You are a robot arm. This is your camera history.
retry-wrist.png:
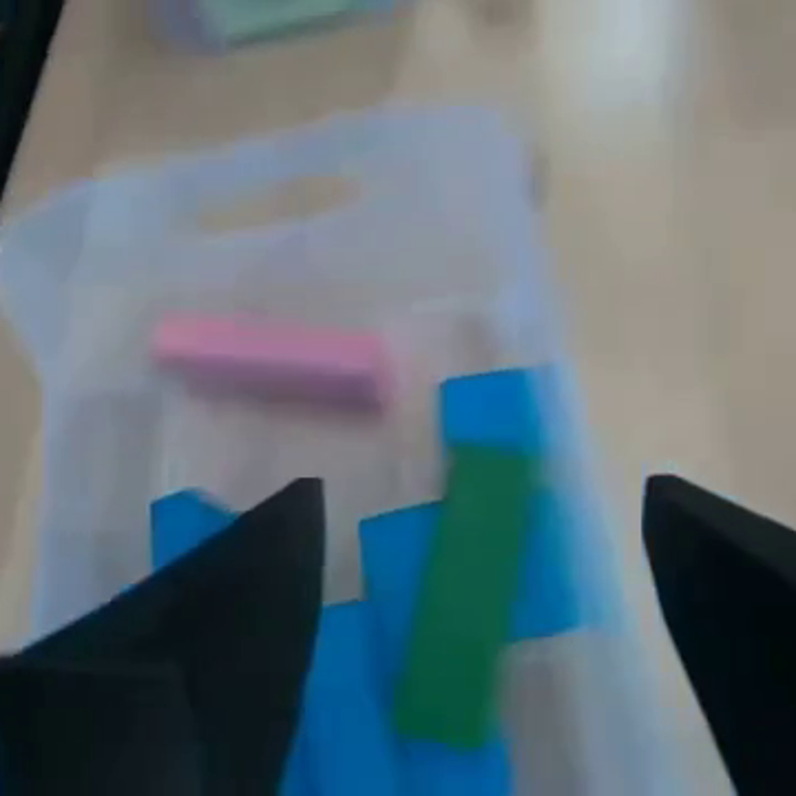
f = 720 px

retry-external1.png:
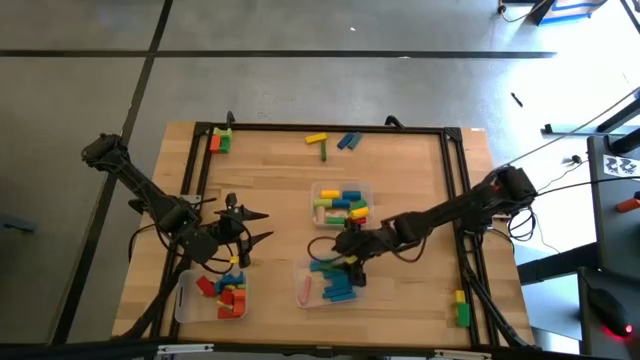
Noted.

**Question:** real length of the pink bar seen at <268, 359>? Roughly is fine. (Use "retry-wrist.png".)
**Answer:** 7 cm.

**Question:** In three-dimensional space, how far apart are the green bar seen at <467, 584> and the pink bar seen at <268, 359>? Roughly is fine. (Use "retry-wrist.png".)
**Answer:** 9 cm.

